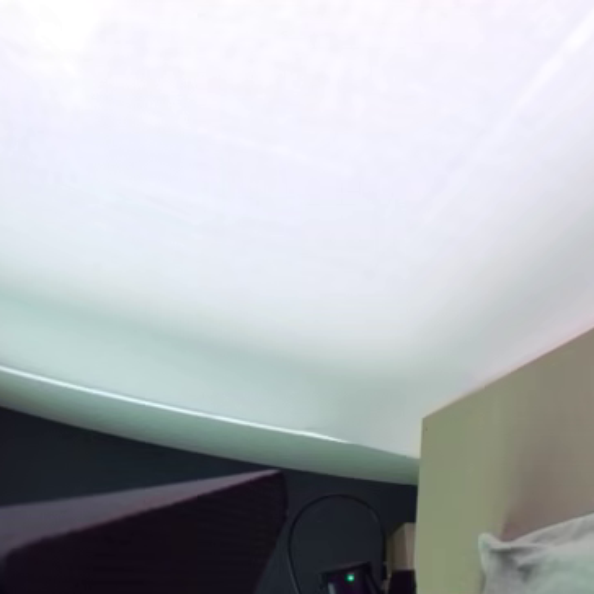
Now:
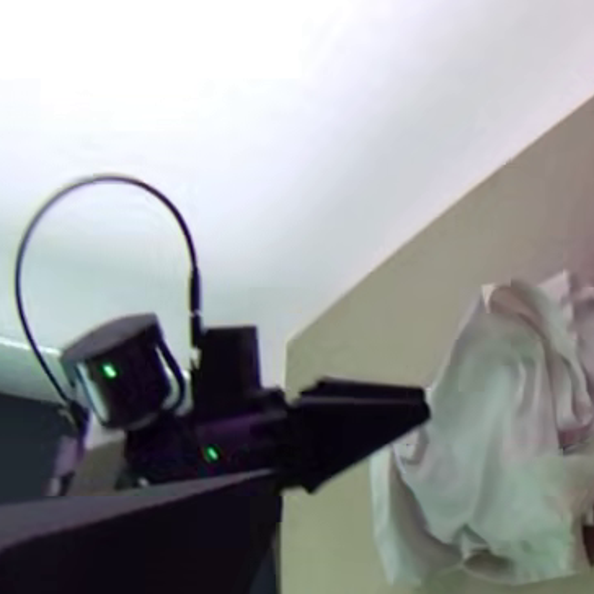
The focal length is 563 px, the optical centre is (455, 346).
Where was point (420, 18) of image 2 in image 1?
[589, 160]
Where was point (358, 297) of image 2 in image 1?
[499, 391]
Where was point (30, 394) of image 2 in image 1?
[141, 437]
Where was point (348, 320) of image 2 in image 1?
[488, 411]
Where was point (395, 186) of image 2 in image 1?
[546, 298]
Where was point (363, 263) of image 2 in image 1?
[504, 357]
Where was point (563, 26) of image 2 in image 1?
out of view
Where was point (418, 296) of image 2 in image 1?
[567, 406]
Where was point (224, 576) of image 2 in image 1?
on the gripper
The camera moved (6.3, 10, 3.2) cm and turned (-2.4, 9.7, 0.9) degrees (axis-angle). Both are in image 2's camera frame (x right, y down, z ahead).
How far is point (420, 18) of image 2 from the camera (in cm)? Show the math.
Same point in image 1: (589, 160)
Lens distortion: too large to triangulate
Estimated depth ~ 41.1 cm
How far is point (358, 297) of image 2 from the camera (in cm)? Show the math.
Same point in image 1: (499, 391)
Lens distortion: small
Corrected for the turn = (499, 391) rotated by (2.4, -9.7, -0.9) degrees = (404, 367)
Shift in y = 367 - 297 = 70 px
Pixels from centre = 367 - 346 = 21 px
Depth = (focal length * move down - pixels from centre * move ahead) / shift = (563 * 10 - 21 * 3.2) / 70 = (5630 - 67.2) / 70 = 5562.8 / 70 = 79.5 cm
